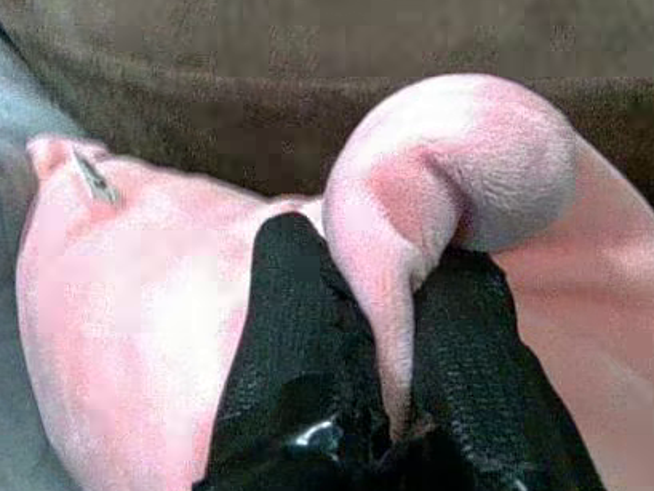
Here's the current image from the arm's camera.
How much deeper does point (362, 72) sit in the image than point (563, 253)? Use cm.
7.7
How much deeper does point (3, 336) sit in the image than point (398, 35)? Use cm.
8.0
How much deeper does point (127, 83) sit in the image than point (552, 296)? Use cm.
15.5
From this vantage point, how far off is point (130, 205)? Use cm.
20.7
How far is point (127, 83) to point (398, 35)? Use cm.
13.5
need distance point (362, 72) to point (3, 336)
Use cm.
17.9
